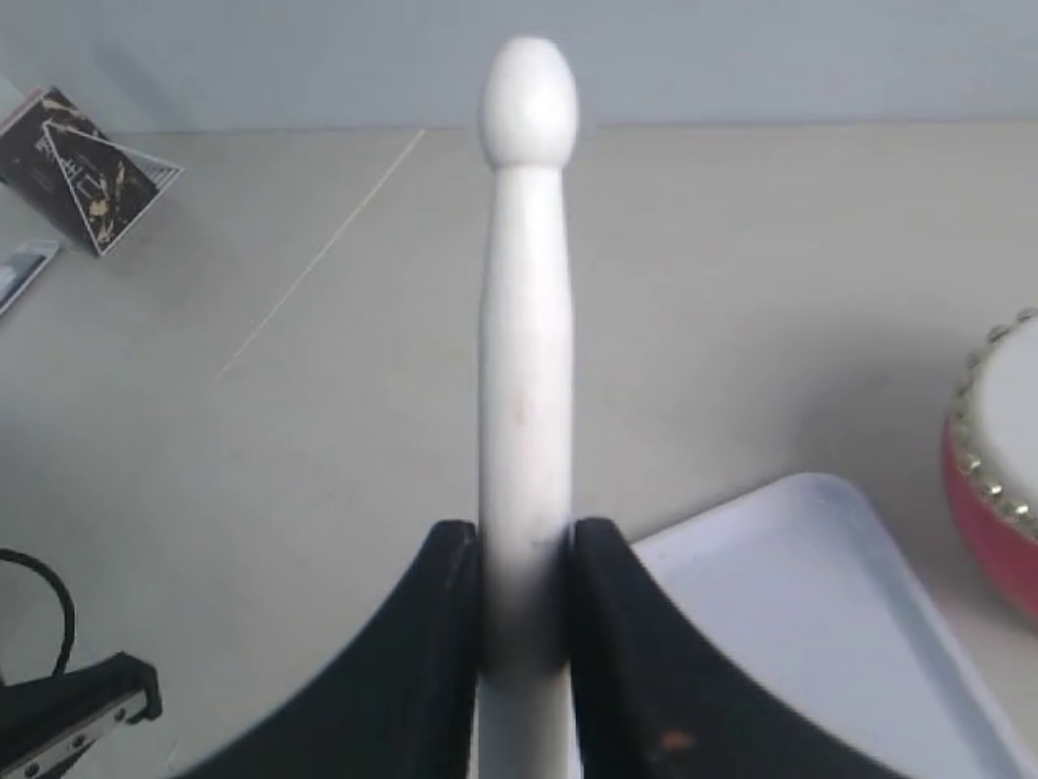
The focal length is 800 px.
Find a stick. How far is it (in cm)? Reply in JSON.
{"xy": [529, 327], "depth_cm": 11.0}
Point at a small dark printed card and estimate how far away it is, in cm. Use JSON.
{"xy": [90, 187], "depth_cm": 120.3}
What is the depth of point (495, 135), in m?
0.112
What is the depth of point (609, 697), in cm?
7.9
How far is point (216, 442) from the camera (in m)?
0.750
